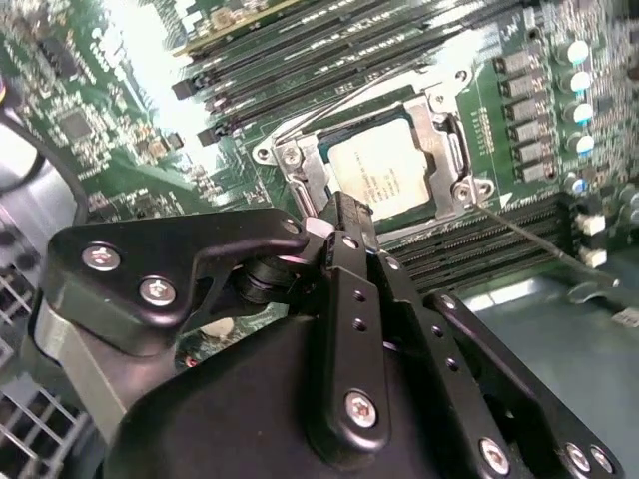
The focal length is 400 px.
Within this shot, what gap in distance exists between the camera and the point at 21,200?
213 millimetres

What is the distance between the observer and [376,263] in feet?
0.414

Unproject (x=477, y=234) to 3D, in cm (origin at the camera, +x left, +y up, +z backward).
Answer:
(-8.4, 0.2, -20.8)

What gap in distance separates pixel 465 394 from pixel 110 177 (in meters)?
0.186

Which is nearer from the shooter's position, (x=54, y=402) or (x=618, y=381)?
(x=618, y=381)

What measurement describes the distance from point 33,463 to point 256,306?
0.181 meters

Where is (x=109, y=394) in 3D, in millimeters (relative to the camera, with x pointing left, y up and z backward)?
(33, -25, -62)

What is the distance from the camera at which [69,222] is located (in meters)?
0.220

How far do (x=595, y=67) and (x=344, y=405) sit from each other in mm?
191

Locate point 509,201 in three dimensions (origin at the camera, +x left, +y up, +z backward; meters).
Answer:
(-0.098, 0.019, -0.201)

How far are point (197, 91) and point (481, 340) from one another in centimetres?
14.9

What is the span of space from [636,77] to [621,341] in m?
0.118

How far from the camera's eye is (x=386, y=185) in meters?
0.188

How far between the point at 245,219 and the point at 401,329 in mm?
49

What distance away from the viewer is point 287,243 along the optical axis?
106 millimetres

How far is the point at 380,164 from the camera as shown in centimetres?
18.3

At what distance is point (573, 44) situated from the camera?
0.161m

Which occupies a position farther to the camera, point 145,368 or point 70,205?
point 70,205

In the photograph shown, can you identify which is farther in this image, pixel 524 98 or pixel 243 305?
pixel 524 98

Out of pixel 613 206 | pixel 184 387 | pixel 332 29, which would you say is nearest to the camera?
pixel 184 387

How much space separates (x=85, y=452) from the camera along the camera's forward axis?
239 mm

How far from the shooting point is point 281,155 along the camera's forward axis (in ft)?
0.607

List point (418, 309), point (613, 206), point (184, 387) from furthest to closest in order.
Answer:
point (613, 206), point (418, 309), point (184, 387)
